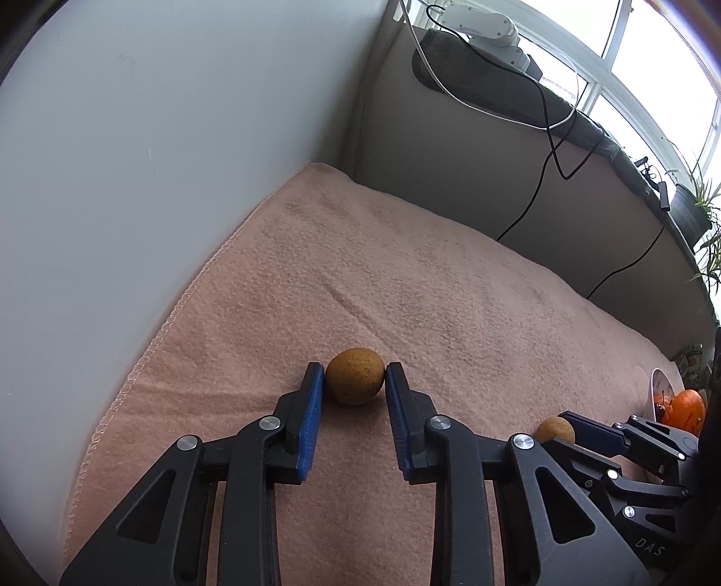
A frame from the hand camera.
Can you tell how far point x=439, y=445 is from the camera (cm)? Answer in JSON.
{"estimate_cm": 7.1}
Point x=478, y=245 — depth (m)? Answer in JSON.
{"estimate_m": 0.234}
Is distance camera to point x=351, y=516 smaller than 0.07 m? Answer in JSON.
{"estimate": false}
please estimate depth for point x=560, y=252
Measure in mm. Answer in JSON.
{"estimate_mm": 354}
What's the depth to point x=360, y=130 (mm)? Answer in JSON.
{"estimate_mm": 333}
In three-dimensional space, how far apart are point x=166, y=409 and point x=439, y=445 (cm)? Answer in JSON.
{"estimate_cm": 10.4}
